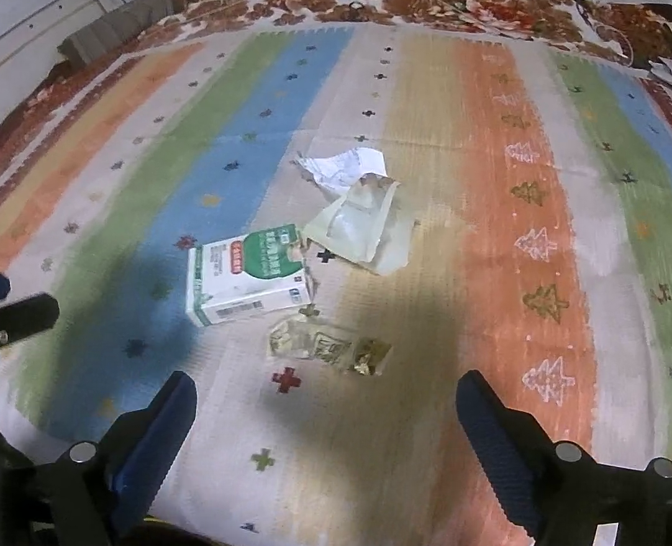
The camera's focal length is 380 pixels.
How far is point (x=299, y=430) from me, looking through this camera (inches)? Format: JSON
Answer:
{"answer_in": 9.5}
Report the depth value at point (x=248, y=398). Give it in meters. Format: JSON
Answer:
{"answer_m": 0.258}
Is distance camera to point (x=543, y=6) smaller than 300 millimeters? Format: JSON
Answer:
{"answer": false}
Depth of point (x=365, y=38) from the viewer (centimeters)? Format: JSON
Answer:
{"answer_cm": 63.3}
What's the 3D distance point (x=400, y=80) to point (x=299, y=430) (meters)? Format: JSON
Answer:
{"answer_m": 0.494}
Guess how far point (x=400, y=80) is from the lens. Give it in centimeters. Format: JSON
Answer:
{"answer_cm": 51.5}
